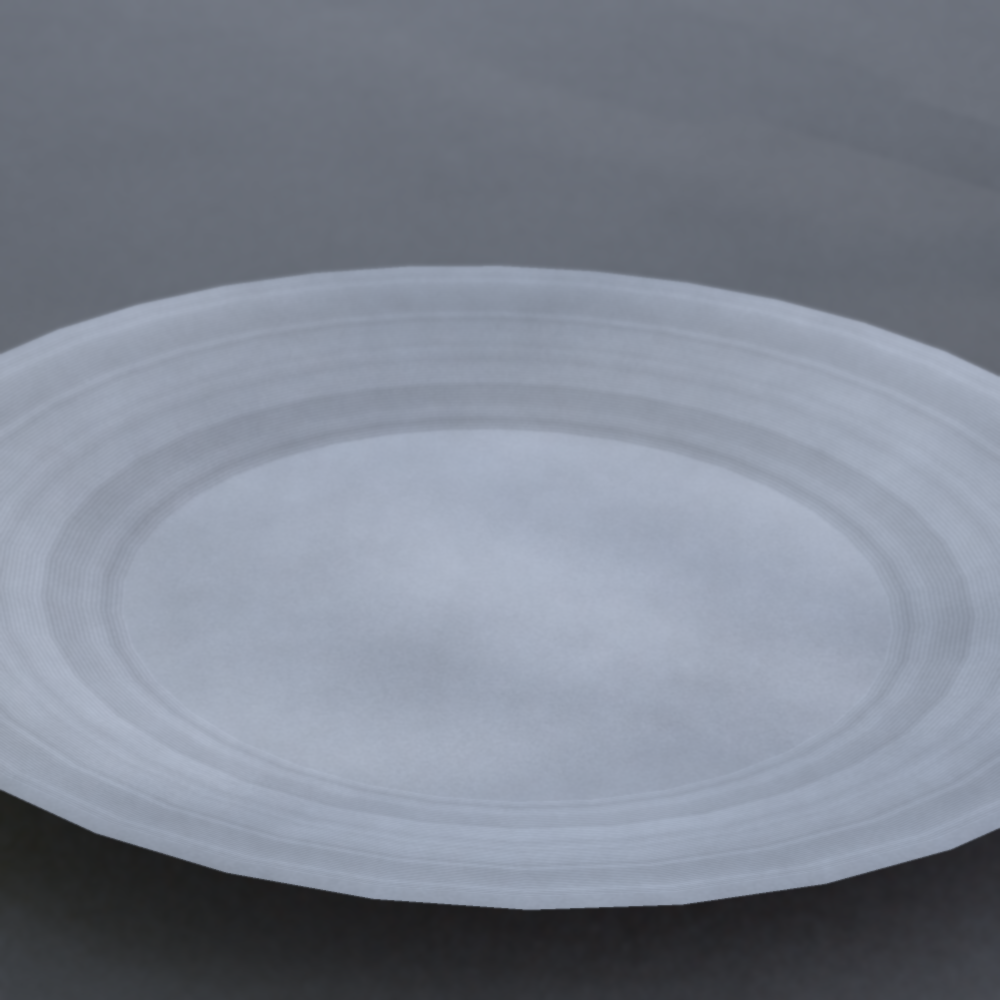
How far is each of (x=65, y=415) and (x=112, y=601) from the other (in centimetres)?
6.3

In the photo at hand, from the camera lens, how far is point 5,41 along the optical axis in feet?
2.574

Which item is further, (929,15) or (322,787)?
(929,15)

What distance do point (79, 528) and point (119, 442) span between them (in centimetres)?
3.3

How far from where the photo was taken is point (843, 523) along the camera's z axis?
483 millimetres

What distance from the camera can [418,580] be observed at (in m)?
0.458

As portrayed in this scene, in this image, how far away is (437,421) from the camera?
0.520 metres

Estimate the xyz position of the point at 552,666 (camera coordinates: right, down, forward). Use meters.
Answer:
(0.009, 0.030, 0.430)

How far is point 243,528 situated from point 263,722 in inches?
2.84

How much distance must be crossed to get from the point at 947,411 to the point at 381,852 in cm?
19.7

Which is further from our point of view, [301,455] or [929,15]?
[929,15]

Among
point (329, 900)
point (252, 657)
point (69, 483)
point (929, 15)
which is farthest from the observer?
point (929, 15)

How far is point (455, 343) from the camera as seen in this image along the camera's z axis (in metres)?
0.538

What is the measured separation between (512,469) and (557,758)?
11.1 centimetres

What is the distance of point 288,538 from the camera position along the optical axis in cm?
47.1

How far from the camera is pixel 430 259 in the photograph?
0.621 meters

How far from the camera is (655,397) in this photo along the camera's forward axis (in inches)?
20.69

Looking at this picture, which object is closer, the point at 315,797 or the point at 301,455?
the point at 315,797

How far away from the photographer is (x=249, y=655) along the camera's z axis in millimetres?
430

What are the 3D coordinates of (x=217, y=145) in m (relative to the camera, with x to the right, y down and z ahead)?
(-0.081, -0.102, 0.697)

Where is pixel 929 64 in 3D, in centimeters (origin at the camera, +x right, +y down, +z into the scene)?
(14.1, -14.3, 79.6)

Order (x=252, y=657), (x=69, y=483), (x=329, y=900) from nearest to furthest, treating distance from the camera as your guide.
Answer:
(x=329, y=900) < (x=252, y=657) < (x=69, y=483)

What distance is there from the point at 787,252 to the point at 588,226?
0.054 m
